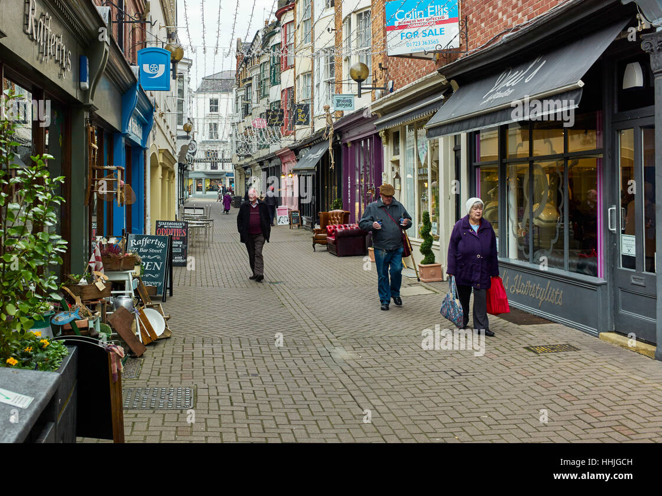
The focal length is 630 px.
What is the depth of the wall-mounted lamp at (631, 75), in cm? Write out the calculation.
Opposite edges: (633, 62), (633, 88)
True size ≈ 30.3 cm
Size in pixels = 88 - 62 = 26 px
Depth = focal length · true size / size in pixels = 630 · 30.3 / 26 = 734.2 cm
